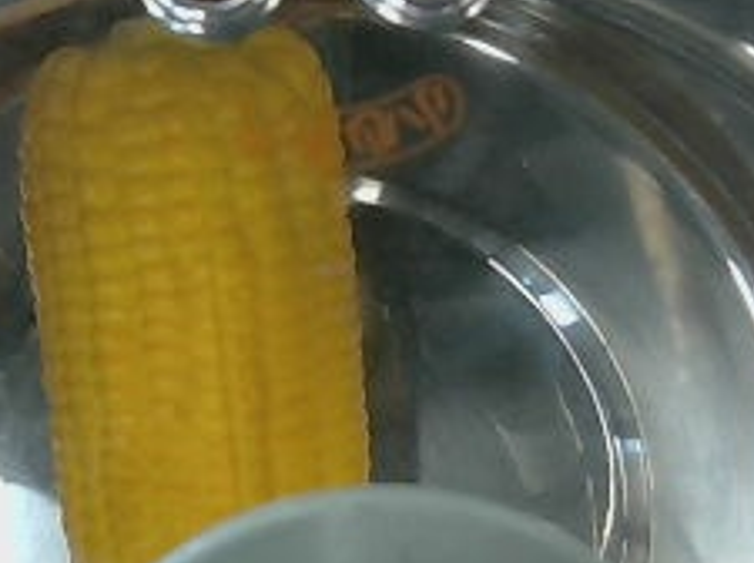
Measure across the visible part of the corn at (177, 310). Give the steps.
Real span: about 4.8 cm
Opposite edges: (41, 328), (357, 288)
Apparent span = sqrt((357 - 41)^2 + (328 - 288)^2) = 319 px
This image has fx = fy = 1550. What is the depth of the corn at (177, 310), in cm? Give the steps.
Distance from the camera = focal length * real span / apparent span = 1550 * 4.8 / 319 = 23.3 cm
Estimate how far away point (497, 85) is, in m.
0.256
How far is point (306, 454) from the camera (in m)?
0.232
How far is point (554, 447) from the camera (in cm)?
29.1
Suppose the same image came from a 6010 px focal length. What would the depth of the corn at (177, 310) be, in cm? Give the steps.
Distance from the camera = focal length * real span / apparent span = 6010 * 4.8 / 319 = 90.4 cm
